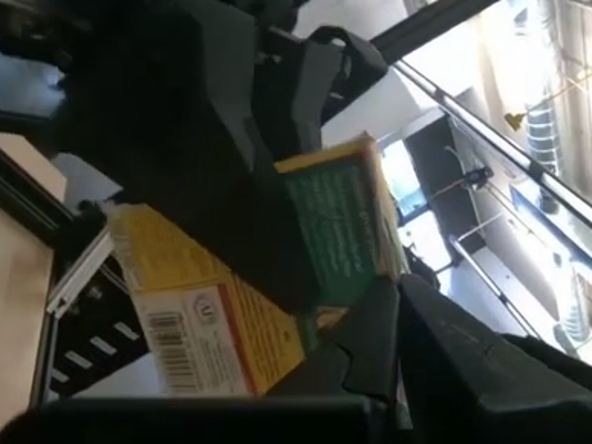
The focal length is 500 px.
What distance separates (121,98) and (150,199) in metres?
0.027

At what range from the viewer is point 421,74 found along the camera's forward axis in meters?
3.795

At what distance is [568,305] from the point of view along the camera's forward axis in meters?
4.144

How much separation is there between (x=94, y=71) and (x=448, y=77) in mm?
3982

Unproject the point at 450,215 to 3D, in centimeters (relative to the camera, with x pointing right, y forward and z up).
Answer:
(152.3, 474.7, 6.8)

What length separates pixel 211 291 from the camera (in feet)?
0.483

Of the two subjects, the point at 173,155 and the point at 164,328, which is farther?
the point at 164,328

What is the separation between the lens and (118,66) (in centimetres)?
12.4

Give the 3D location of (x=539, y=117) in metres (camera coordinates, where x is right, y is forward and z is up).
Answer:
(1.678, 3.230, 0.725)

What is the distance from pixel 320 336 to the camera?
0.442 ft

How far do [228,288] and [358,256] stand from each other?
42 millimetres

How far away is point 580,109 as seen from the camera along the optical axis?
321.9cm

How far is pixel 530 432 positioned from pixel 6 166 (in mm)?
732

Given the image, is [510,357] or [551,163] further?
[551,163]

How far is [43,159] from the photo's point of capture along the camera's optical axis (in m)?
0.797

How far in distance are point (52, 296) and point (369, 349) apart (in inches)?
25.05

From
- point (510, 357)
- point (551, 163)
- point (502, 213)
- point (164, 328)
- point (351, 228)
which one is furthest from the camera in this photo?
point (502, 213)

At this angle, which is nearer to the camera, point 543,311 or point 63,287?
point 63,287

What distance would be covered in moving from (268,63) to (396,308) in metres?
0.106

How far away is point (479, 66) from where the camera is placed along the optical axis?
3658mm

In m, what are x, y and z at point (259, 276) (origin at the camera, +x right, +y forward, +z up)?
(-0.009, 0.134, -0.014)

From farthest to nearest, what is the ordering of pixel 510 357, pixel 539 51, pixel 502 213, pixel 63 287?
pixel 502 213 → pixel 539 51 → pixel 63 287 → pixel 510 357

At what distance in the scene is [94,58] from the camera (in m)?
0.127
